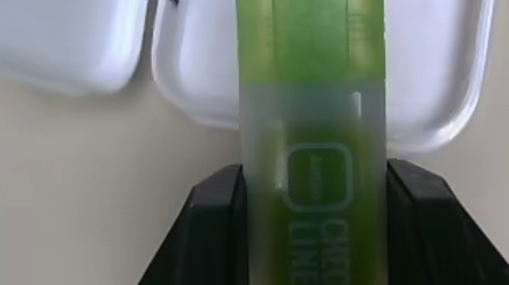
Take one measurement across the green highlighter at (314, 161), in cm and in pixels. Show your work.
Physical size ≈ 2.4 cm
Endpoints: (244, 164), (384, 160)
Apparent size = √((384 - 244)² + (164 - 160)²) = 140 px
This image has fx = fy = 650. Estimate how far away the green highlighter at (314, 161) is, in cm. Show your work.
Distance from the camera = focal length · physical size / apparent size = 650 · 2.4 / 140 = 11.1 cm
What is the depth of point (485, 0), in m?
0.167
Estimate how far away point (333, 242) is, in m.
0.110
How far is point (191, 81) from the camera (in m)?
0.180
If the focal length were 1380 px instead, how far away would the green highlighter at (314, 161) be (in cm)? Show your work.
Distance from the camera = focal length · physical size / apparent size = 1380 · 2.4 / 140 = 23.7 cm
